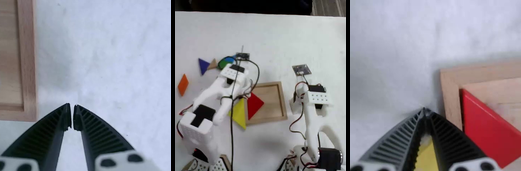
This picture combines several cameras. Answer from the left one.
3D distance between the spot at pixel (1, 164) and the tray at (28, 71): 78 millimetres
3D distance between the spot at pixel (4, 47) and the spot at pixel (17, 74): 23 millimetres
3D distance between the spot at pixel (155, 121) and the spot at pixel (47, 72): 109 millimetres
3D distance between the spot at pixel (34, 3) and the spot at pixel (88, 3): 38 millimetres
